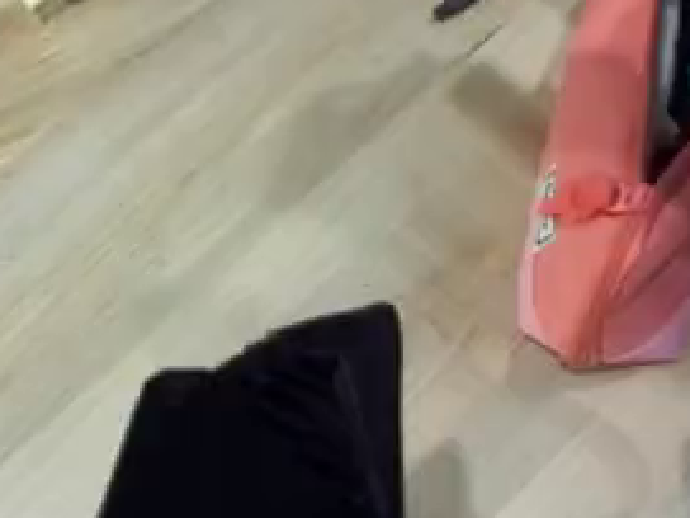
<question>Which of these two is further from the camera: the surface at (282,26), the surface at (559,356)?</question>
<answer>the surface at (282,26)</answer>
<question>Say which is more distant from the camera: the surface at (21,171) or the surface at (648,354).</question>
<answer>the surface at (21,171)</answer>
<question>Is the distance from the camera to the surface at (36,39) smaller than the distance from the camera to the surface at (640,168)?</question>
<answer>no</answer>
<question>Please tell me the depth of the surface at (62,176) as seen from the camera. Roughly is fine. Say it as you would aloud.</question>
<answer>fifty-one centimetres</answer>
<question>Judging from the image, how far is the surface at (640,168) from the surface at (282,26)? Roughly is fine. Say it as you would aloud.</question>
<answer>twenty-four centimetres</answer>
